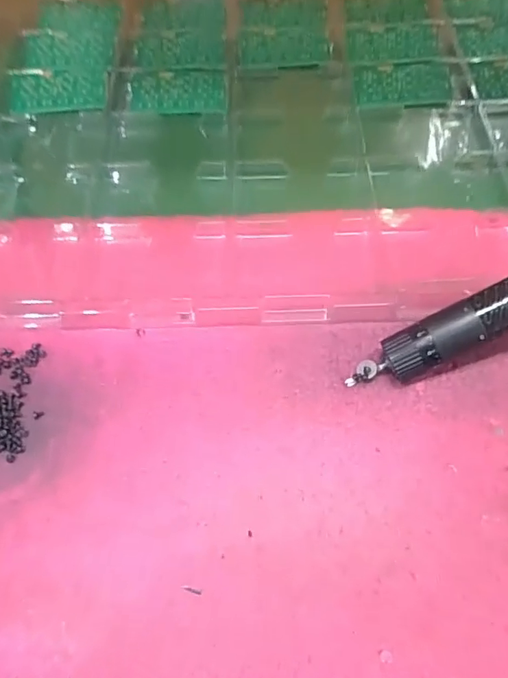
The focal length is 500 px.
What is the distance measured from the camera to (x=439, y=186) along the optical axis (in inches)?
17.42

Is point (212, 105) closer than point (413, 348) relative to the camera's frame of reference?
No

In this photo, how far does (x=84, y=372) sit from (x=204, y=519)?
0.449 feet

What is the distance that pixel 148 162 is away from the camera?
1.502ft

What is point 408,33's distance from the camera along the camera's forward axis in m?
0.542

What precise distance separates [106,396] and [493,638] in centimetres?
27.9

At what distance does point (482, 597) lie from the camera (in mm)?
283

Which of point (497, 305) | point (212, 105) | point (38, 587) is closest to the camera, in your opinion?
point (38, 587)

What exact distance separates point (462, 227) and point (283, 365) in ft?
0.652

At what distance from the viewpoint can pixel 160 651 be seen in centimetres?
27.1

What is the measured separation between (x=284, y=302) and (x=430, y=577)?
0.684ft

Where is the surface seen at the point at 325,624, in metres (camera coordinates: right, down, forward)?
(0.041, 0.163, 0.279)

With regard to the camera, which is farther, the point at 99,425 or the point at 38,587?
the point at 99,425

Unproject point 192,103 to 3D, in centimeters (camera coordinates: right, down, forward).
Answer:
(-5.9, -22.7, 49.1)

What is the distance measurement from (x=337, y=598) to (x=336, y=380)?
13.9 centimetres

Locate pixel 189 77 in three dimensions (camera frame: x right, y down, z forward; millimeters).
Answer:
(-64, -260, 505)

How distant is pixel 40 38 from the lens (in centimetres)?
53.4

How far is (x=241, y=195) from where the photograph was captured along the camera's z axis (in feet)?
1.443

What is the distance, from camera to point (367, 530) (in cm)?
30.3

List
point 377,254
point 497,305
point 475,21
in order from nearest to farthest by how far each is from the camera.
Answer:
point 497,305 < point 377,254 < point 475,21

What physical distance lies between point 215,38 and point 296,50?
8.8 centimetres

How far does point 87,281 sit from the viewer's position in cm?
39.4
